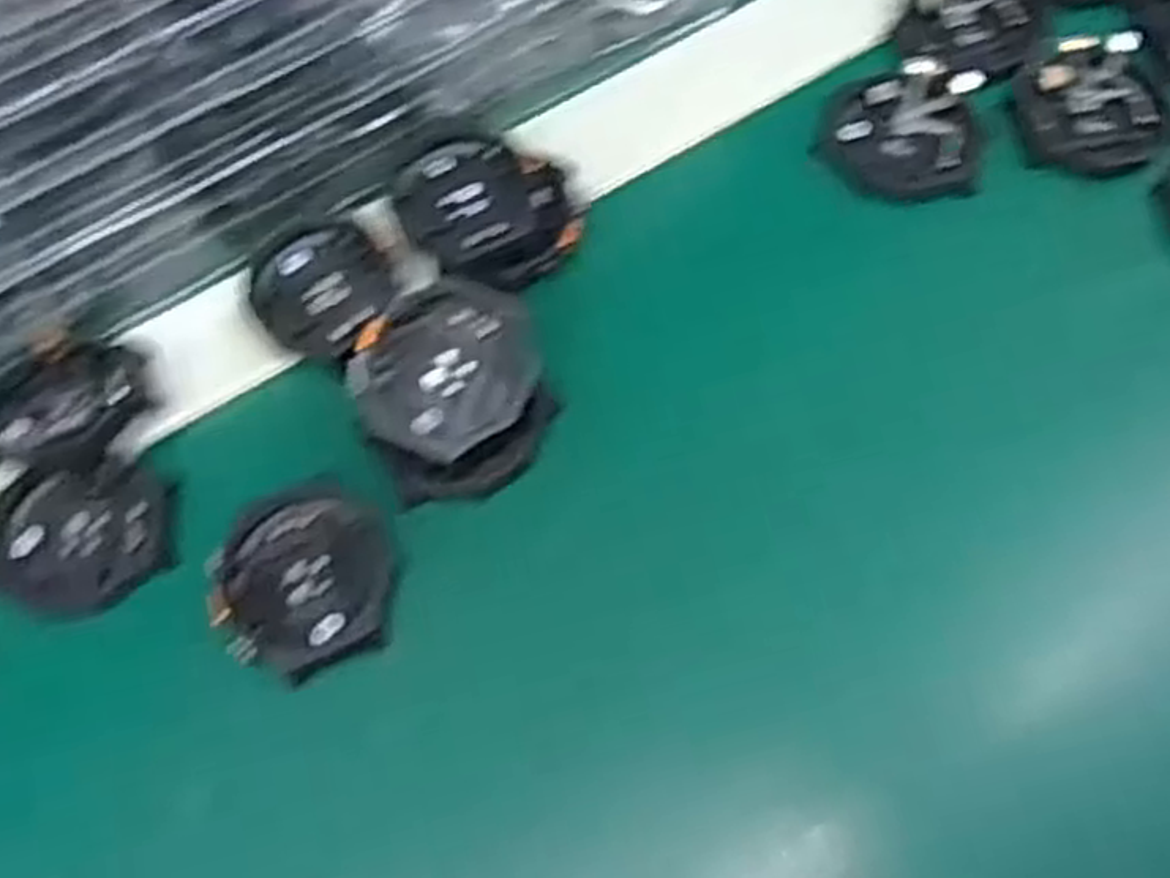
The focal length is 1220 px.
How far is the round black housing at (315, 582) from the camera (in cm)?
34.6
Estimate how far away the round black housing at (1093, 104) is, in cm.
40.9
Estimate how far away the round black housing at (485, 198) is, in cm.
39.7
